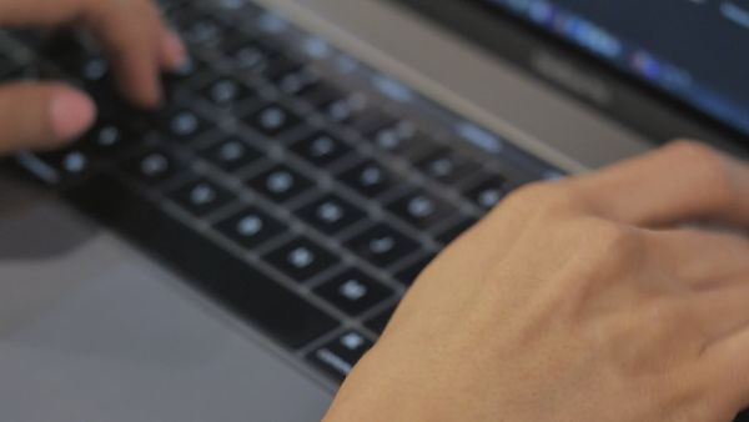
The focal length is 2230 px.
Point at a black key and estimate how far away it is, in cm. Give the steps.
Position in the image: (206, 264)
Opposite edges: (81, 186), (318, 336)
Apparent size = sqrt((318 - 81)**2 + (336 - 186)**2) = 280 px
Real size ~ 7.8 cm
Depth = focal length * real size / apparent size = 2230 * 7.8 / 280 = 62.1 cm
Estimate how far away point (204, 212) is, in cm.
63.7
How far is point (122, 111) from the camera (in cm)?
67.9
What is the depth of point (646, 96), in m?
0.644
